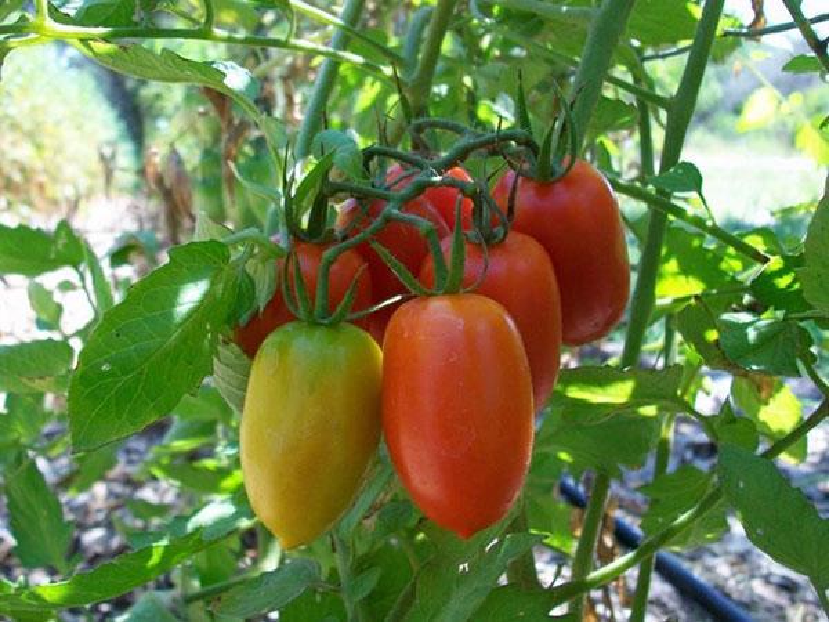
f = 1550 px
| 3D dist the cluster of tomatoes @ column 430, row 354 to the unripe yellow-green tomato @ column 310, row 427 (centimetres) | 4.2 |
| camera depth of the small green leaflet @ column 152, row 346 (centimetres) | 45.4 |
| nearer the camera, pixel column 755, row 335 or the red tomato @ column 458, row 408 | red tomato @ column 458, row 408 |
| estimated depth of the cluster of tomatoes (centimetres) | 44.1 |
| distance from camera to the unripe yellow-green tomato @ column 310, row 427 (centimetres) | 44.9 |
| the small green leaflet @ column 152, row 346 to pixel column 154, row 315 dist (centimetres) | 0.9 |
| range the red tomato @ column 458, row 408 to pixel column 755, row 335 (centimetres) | 14.4 |
